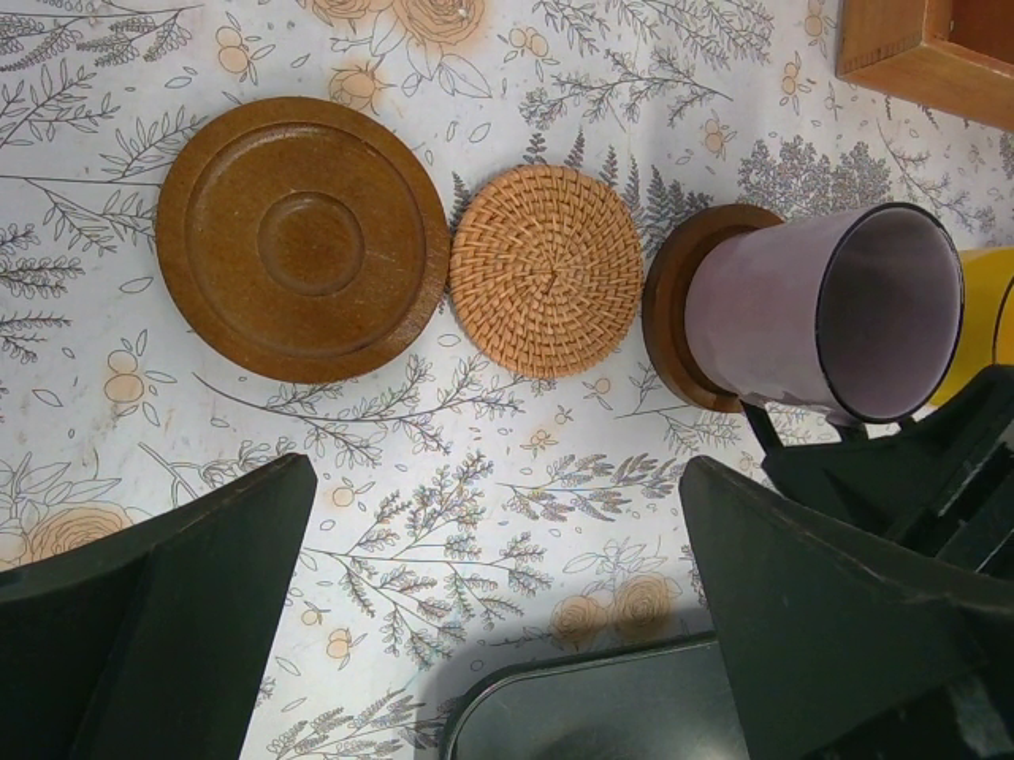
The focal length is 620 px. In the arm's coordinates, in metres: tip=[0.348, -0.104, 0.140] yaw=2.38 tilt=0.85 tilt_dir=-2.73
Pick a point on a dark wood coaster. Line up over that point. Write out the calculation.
Dark wood coaster: pixel (304, 238)
Spot straight below the gripper: (380, 402)
Gap right in the picture ≈ -0.030 m
Gap up in the picture ≈ 0.067 m
Picture right, in the arm's axes = (cos(yaw), sin(yaw)) = (cos(2.38), sin(2.38)) = (-0.724, 0.690)
Picture up, in the arm's axes = (-sin(yaw), cos(yaw)) = (-0.690, -0.724)
Move = gap right · picture right + gap up · picture up = -0.030 · (-0.724, 0.690) + 0.067 · (-0.690, -0.724) = (-0.025, -0.069) m
New position = tip + move = (0.348, -0.104) + (-0.025, -0.069) = (0.323, -0.173) m
Distance to move = √((-0.025)² + (-0.069)²) = 0.073 m
Lined up before moving (within 0.02 m)? 0.073 ≥ 0.02, so no
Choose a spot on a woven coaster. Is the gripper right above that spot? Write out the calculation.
Woven coaster: pixel (547, 244)
Spot straight below the gripper: (380, 402)
Gap right in the picture ≈ 0.076 m
Gap up in the picture ≈ 0.070 m
Picture right, in the arm's axes = (cos(yaw), sin(yaw)) = (cos(2.38), sin(2.38)) = (-0.724, 0.690)
Picture up, in the arm's axes = (-sin(yaw), cos(yaw)) = (-0.690, -0.724)
Move = gap right · picture right + gap up · picture up = 0.076 · (-0.724, 0.690) + 0.070 · (-0.690, -0.724) = (-0.103, 0.002) m
New position = tip + move = (0.348, -0.104) + (-0.103, 0.002) = (0.245, -0.102) m
Distance to move = √((-0.103)² + 0.002²) = 0.103 m
Lined up (within 0.02 m)? 0.103 ≥ 0.02, so no
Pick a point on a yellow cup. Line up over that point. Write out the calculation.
Yellow cup: pixel (987, 328)
Spot straight below the gripper: (380, 402)
Gap right in the picture ≈ 0.259 m
Gap up in the picture ≈ 0.033 m
Picture right, in the arm's axes = (cos(yaw), sin(yaw)) = (cos(2.38), sin(2.38)) = (-0.724, 0.690)
Picture up, in the arm's axes = (-sin(yaw), cos(yaw)) = (-0.690, -0.724)
Move = gap right · picture right + gap up · picture up = 0.259 · (-0.724, 0.690) + 0.033 · (-0.690, -0.724) = (-0.210, 0.155) m
New position = tip + move = (0.348, -0.104) + (-0.210, 0.155) = (0.138, 0.051) m
Distance to move = √((-0.210)² + 0.155²) = 0.261 m
Lined up before moving (within 0.02 m)? 0.261 ≥ 0.02, so no
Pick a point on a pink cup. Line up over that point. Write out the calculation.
Pink cup: pixel (881, 328)
Spot straight below the gripper: (380, 402)
Gap right in the picture ≈ 0.224 m
Gap up in the picture ≈ 0.033 m
Picture right, in the arm's axes = (cos(yaw), sin(yaw)) = (cos(2.38), sin(2.38)) = (-0.724, 0.690)
Picture up, in the arm's axes = (-sin(yaw), cos(yaw)) = (-0.690, -0.724)
Move = gap right · picture right + gap up · picture up = 0.224 · (-0.724, 0.690) + 0.033 · (-0.690, -0.724) = (-0.185, 0.131) m
New position = tip + move = (0.348, -0.104) + (-0.185, 0.131) = (0.163, 0.027) m
Distance to move = √((-0.185)² + 0.131²) = 0.227 m
Lined up before moving (within 0.02 m)? 0.227 ≥ 0.02, so no
